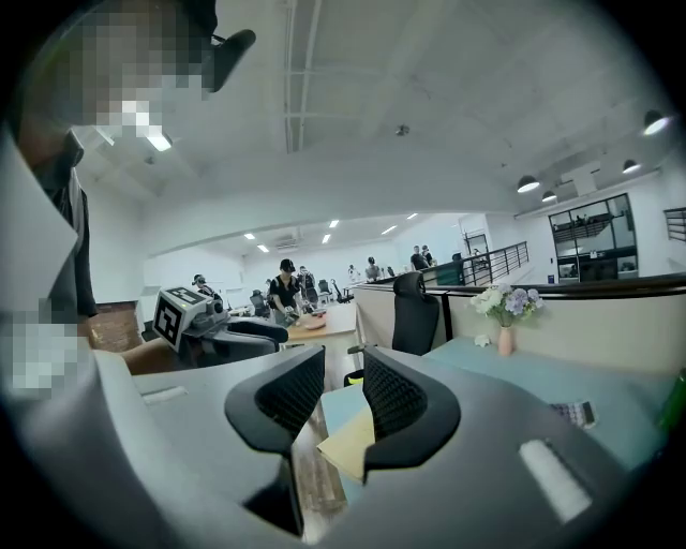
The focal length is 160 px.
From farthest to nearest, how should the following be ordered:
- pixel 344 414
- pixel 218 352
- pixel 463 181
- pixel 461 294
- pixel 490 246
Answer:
pixel 490 246, pixel 463 181, pixel 461 294, pixel 344 414, pixel 218 352

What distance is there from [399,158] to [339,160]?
1200mm

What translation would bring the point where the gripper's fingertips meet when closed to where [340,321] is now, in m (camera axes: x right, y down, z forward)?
(-0.042, 0.530, 1.541)

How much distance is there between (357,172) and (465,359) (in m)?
2.870

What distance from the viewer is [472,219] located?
4205 mm

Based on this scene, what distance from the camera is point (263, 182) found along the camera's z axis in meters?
2.188

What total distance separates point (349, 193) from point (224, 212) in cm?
200.2

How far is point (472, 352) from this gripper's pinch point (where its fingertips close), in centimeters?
83.3

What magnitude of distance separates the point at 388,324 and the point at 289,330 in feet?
3.395

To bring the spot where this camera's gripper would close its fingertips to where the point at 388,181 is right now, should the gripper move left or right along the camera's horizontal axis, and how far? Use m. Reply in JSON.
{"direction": "right", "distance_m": 0.799}

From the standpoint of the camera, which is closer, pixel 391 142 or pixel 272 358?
pixel 272 358

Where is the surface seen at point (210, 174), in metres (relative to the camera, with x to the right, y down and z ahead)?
(-2.166, -1.480, 1.938)

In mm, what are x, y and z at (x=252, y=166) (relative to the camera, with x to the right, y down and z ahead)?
(-1477, -1584, 2127)

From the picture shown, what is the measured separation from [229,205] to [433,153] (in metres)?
3.915

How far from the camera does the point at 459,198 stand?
10.078 feet

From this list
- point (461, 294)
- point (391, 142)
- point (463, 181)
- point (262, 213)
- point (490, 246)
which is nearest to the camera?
point (461, 294)

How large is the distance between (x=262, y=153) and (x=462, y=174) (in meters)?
4.120

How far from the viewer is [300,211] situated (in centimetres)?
234.5

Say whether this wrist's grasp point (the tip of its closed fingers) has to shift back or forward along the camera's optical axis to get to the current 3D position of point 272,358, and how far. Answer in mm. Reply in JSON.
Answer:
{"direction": "back", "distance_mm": 32}

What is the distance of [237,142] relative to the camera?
1.726m

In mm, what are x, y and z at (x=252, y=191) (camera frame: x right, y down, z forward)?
(-1418, -1143, 2146)

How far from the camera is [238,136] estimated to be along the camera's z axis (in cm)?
164.0

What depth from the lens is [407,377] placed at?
0.217ft

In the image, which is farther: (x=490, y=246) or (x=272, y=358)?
(x=490, y=246)

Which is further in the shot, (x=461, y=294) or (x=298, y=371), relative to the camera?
(x=461, y=294)

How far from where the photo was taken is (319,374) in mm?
95

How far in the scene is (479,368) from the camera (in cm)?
46.3
